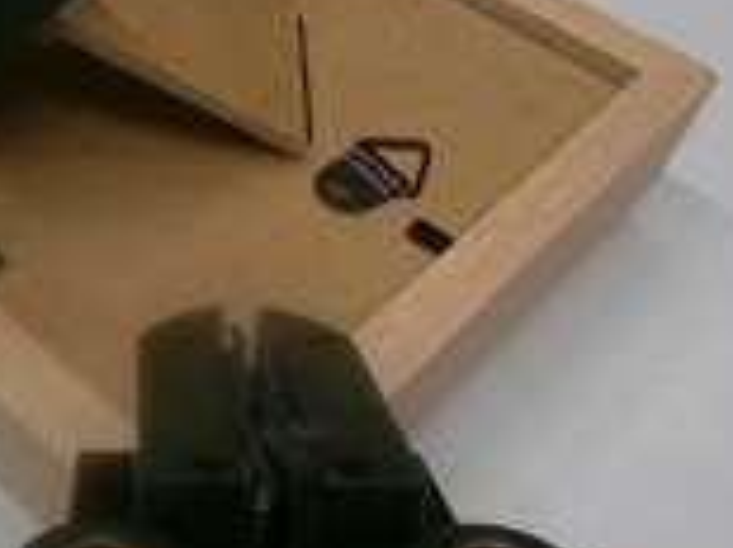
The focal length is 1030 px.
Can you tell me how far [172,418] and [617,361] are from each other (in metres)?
0.11

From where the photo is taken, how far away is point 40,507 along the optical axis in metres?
0.12

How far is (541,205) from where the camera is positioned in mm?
148

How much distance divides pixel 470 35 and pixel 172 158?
0.06m

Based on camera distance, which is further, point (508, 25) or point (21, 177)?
point (508, 25)

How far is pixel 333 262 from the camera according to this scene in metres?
0.14

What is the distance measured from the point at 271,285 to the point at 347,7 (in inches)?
2.48

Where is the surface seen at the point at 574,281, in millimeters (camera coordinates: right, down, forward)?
(33, 2, 184)

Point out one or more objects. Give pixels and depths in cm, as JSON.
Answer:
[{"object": "raised stand", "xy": [191, 25], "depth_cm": 14.6}]

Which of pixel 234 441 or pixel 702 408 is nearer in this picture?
pixel 234 441

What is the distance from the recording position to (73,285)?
0.13 m

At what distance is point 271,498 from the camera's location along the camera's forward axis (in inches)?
3.02

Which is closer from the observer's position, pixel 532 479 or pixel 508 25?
pixel 532 479

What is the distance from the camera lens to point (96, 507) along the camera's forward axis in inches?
3.10

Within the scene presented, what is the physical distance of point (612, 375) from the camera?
172 mm

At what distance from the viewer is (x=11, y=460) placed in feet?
0.38

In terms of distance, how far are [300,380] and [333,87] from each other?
86 mm

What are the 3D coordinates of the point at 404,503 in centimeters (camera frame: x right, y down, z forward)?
(0.2, 1.6, 7.3)
